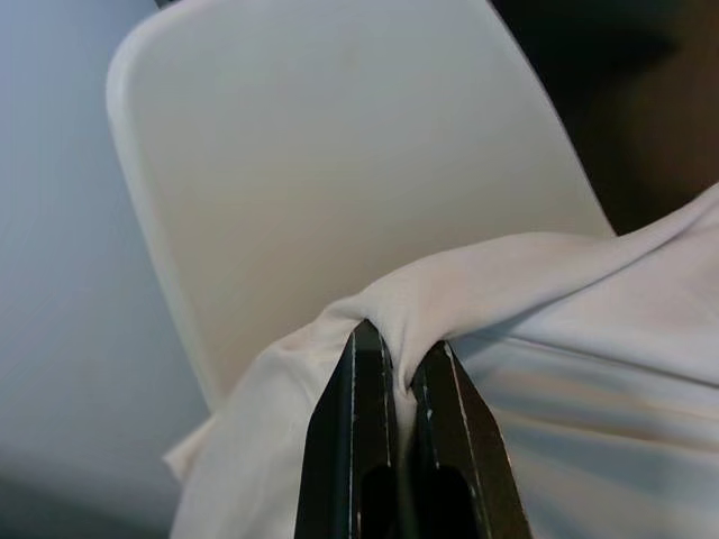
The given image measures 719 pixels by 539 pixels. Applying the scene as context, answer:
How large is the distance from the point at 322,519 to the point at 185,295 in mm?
241

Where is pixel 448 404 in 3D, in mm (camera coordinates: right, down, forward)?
(15, 23, 76)

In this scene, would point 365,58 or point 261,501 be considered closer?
point 261,501

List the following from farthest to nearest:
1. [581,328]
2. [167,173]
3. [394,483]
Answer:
[167,173] > [581,328] > [394,483]

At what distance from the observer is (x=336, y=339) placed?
108 mm

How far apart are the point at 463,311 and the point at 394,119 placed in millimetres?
218

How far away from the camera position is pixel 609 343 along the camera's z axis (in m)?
0.106

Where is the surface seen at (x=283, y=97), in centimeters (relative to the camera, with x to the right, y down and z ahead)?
(-4.5, -10.3, 27.7)

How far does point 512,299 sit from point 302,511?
2.50 inches

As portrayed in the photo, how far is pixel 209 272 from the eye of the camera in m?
0.282

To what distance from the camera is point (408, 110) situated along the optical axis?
0.294 metres

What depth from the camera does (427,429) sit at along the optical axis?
0.074 meters

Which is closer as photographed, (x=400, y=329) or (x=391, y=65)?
(x=400, y=329)

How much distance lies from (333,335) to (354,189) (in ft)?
0.648

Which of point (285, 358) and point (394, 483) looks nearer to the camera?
point (394, 483)

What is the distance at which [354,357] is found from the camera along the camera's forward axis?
8.5 centimetres

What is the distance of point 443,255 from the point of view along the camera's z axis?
4.43 inches

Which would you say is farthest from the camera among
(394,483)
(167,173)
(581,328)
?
(167,173)

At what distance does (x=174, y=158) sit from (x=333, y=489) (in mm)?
247

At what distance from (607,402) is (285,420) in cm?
7.7

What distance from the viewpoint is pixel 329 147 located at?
0.287 m

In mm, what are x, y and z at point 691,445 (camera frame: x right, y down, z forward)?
(73, 39, 100)

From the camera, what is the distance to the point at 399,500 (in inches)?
2.79
